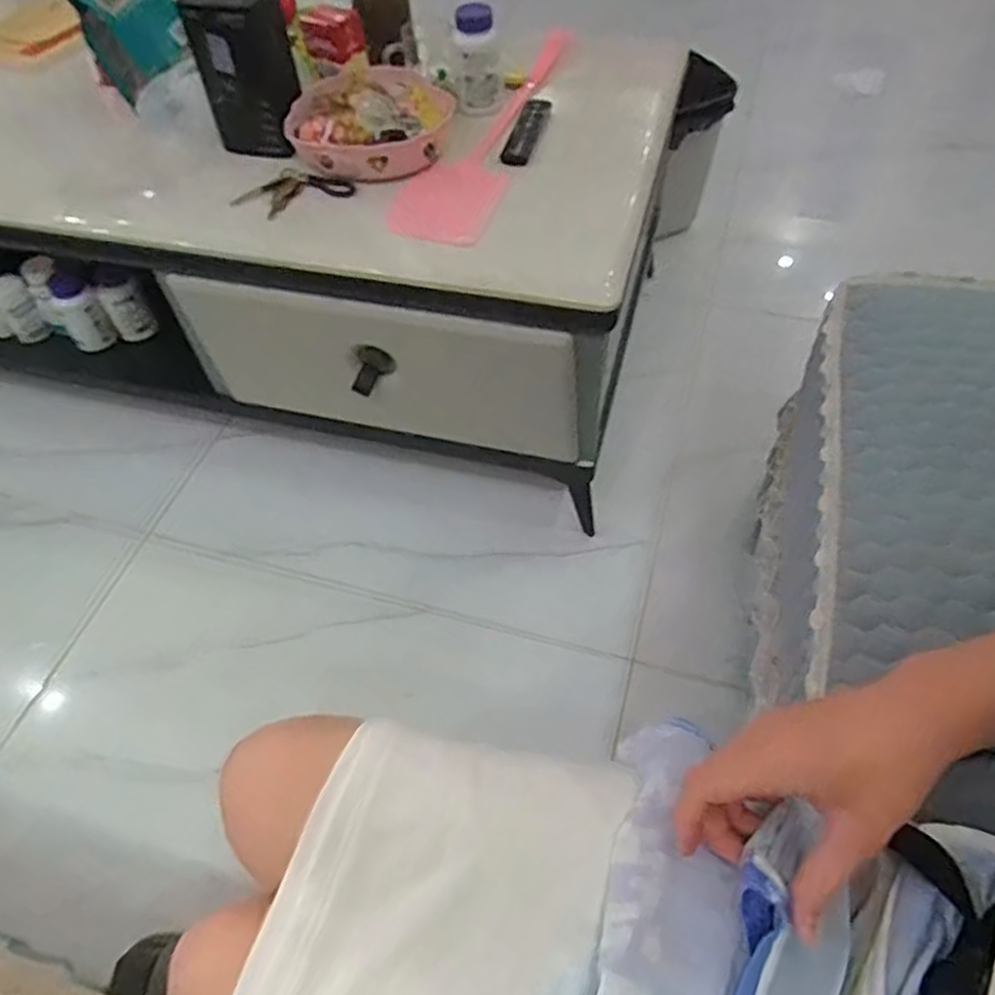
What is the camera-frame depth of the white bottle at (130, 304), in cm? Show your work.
Edge pixels: (105, 265), (144, 341)
Real span parallel to the image plane ≈ 13.7 cm
Span in the image = sqrt((144 - 105)^2 + (341 - 265)^2) = 85 px
Focal length ≈ 730 px
Distance = focal length * real span / span in the image = 730 * 13.7 / 85 = 117.7 cm
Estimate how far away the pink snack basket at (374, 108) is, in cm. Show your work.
Edge pixels: (284, 124), (450, 124)
Real span parallel to the image plane ≈ 21.8 cm
Span in the image = 450 - 284 = 166 px
Distance = focal length * real span / span in the image = 730 * 21.8 / 166 = 95.9 cm
